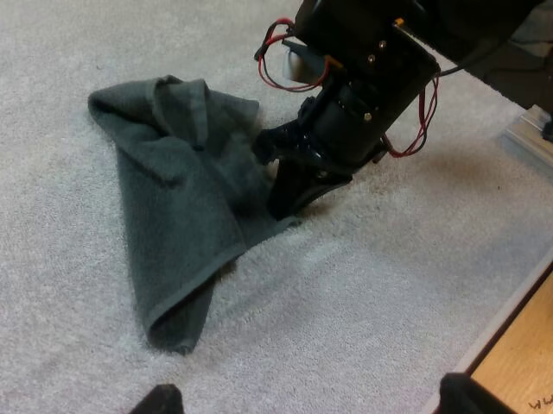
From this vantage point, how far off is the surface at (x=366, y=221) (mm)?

roughly 494 mm

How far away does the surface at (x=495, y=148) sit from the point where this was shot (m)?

roughly 0.595 m

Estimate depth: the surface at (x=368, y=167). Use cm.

roughly 53.7 cm

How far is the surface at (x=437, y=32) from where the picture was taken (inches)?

roughly 12.7 in

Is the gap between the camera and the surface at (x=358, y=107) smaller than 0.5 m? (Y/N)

Y

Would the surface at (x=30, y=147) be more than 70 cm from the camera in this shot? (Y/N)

N

